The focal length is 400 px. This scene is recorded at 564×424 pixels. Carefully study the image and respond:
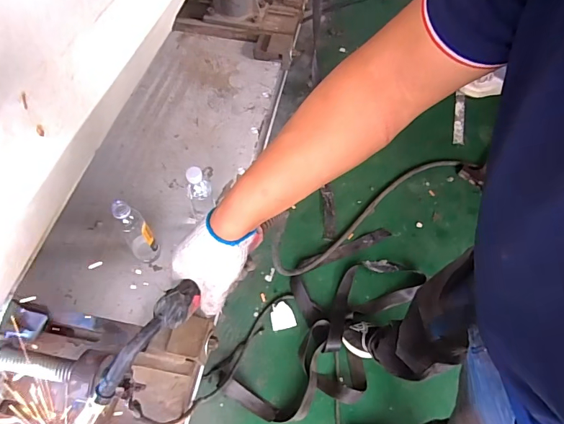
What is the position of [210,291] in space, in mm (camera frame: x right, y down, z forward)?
(-85, 95, 485)

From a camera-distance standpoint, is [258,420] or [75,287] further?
[258,420]

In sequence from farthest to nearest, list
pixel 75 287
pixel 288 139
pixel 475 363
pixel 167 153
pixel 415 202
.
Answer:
pixel 415 202
pixel 167 153
pixel 75 287
pixel 475 363
pixel 288 139

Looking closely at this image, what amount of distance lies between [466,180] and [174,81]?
1190 millimetres

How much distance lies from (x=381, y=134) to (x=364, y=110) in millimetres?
35

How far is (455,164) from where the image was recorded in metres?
1.70

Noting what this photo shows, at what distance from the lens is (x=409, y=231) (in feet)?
5.09

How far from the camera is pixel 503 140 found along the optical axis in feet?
1.02

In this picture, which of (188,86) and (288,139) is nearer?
(288,139)

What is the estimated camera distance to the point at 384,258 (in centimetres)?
148.8

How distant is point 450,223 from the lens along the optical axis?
1.55 m

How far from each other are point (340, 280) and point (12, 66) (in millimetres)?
1216

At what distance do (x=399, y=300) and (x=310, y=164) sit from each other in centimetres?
110.6

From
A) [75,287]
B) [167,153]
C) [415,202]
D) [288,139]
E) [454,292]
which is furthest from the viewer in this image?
[415,202]

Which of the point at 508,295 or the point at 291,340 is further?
the point at 291,340

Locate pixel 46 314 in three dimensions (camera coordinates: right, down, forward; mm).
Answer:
(-353, 154, 623)

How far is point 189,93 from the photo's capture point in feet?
3.96

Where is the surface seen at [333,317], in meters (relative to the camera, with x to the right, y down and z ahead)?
(0.174, 0.358, 1.360)

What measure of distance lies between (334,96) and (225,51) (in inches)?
39.91

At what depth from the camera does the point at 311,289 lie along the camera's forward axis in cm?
143.2

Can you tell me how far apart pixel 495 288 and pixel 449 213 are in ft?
4.23

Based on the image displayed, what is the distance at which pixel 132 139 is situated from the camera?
43.51 inches

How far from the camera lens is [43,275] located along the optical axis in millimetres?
889
